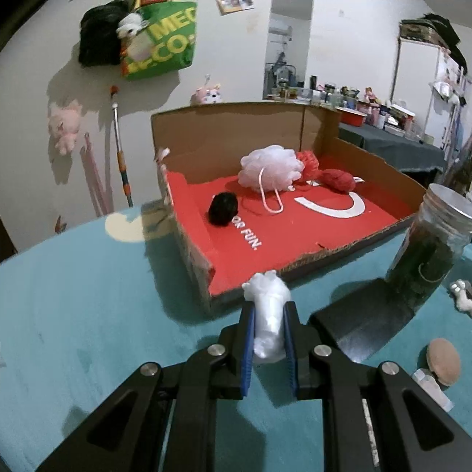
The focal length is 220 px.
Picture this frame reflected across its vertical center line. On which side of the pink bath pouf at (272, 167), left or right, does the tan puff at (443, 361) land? Left
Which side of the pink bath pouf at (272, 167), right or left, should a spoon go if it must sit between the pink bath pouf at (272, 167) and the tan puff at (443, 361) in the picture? Right
